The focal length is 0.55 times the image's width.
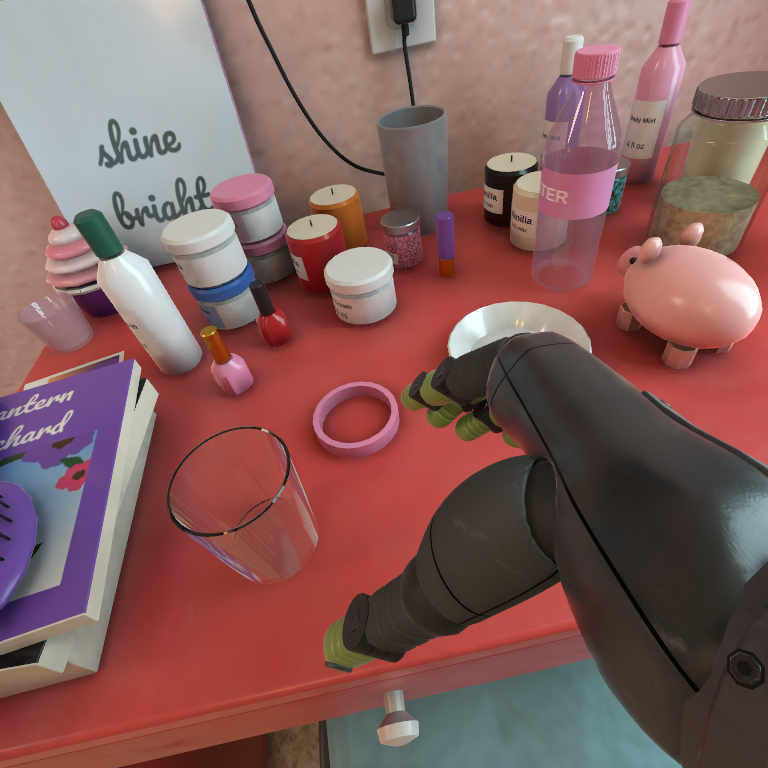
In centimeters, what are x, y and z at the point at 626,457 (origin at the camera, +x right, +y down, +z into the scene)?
(4.4, 1.3, 7.8)

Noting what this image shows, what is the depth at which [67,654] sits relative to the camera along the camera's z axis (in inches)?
9.67

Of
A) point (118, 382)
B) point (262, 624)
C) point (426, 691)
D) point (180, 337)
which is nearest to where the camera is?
point (262, 624)

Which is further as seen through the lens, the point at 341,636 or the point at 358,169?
the point at 358,169

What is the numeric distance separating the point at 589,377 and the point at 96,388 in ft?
1.237

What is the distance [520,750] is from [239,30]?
0.838 m

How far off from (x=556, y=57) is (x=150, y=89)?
20.86 inches

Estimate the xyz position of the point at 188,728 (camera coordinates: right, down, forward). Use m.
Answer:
(-0.123, 0.216, 0.274)

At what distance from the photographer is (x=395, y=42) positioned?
551mm

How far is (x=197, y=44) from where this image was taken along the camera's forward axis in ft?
1.653

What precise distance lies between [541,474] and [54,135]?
696mm

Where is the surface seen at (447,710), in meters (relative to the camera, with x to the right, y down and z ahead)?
(0.064, 0.329, 0.439)

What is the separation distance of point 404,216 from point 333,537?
364mm

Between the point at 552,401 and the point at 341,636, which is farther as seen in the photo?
the point at 341,636

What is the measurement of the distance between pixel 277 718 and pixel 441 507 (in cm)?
28.4

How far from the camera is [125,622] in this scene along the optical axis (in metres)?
0.286

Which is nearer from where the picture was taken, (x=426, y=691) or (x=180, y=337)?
(x=426, y=691)

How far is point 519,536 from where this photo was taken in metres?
0.091

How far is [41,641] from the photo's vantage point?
9.19 inches

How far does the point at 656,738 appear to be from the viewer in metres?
0.065

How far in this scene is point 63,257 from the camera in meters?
0.499

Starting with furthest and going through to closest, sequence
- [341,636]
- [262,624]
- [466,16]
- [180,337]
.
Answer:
[466,16] → [180,337] → [262,624] → [341,636]

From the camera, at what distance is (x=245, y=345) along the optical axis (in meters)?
0.472
